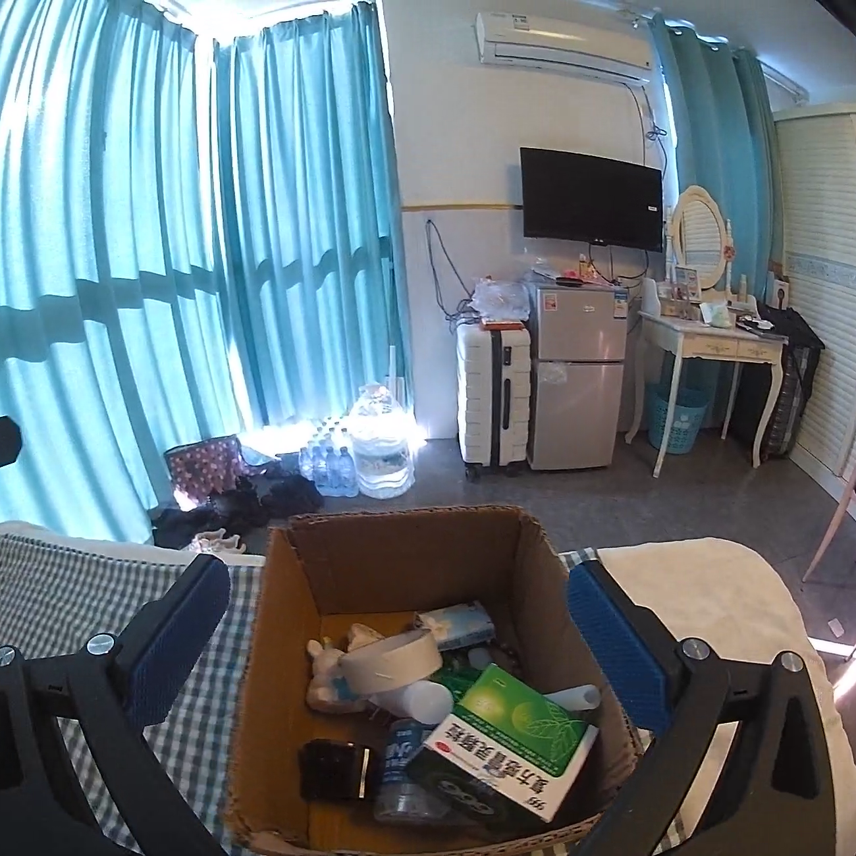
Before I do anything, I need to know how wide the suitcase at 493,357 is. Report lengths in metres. 0.288 m
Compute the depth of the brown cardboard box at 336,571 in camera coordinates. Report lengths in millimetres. 373 mm
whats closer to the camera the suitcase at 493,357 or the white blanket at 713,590 the white blanket
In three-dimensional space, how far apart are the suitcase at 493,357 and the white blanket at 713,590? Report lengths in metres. 1.232 m
